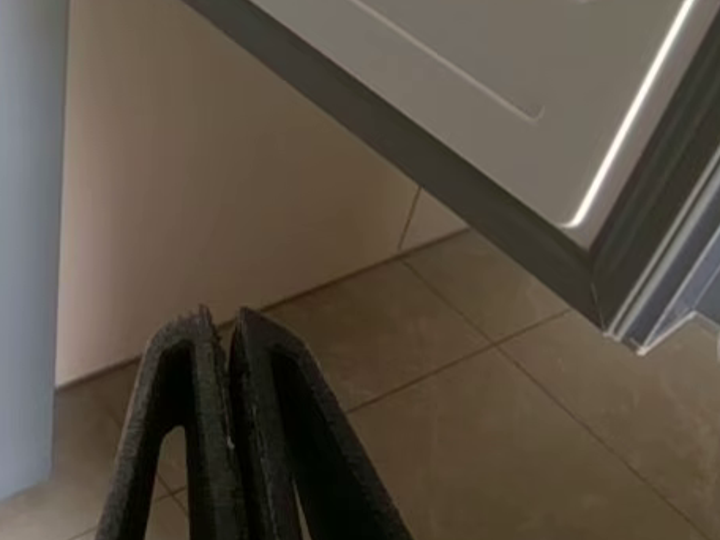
please estimate depth for the surface at (569, 422)
No need to be exact.
=> Roughly 1.6 m from the viewpoint.
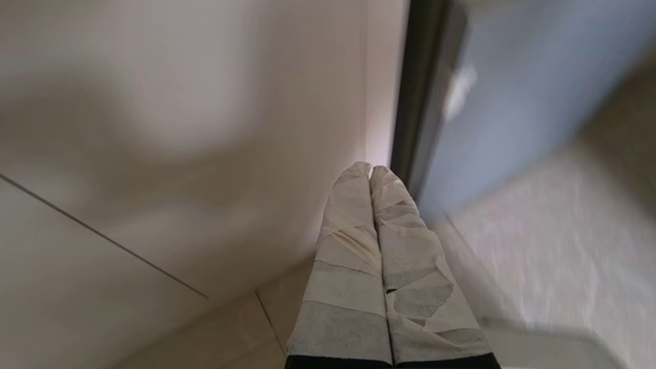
please estimate depth for the cabinet seen at (128, 158)
No need to be exact.
=> Roughly 0.5 m from the viewpoint.
